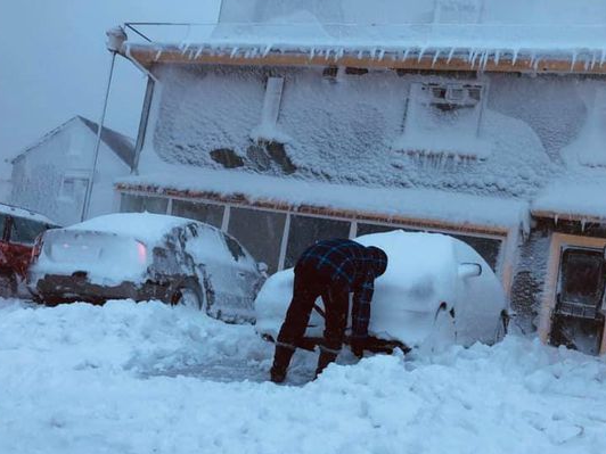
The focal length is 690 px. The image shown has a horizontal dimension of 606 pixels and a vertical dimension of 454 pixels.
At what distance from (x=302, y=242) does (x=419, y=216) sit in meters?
2.36

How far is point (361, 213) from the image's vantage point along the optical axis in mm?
12113

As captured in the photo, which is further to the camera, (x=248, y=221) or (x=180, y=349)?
(x=248, y=221)

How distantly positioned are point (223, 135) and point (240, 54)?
65.3 inches

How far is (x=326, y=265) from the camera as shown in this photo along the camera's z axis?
16.9 ft

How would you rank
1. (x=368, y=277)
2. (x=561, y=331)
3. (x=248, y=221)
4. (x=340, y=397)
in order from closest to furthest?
(x=340, y=397)
(x=368, y=277)
(x=561, y=331)
(x=248, y=221)

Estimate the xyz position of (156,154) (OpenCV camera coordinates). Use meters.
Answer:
(-3.08, -1.53, 14.56)

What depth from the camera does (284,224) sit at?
1307cm

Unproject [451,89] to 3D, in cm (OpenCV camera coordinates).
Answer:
(272, -252, 1259)

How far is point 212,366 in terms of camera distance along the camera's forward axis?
580 centimetres

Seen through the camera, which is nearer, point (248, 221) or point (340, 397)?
point (340, 397)

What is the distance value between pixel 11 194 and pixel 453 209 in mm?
23633

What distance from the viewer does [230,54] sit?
13638mm

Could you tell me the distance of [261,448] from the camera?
128 inches

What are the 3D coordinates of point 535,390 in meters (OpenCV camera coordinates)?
(1.55, 1.09, 4.51)

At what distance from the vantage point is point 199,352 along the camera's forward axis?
622 centimetres

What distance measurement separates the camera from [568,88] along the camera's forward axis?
11.9m

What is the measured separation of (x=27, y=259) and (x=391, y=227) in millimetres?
6017

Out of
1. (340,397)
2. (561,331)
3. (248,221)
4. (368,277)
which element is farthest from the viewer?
(248,221)

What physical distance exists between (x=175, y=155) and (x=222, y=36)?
2.92 meters

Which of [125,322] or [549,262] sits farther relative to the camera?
[549,262]

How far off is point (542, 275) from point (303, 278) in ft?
24.2

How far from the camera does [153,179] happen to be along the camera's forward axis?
13965mm
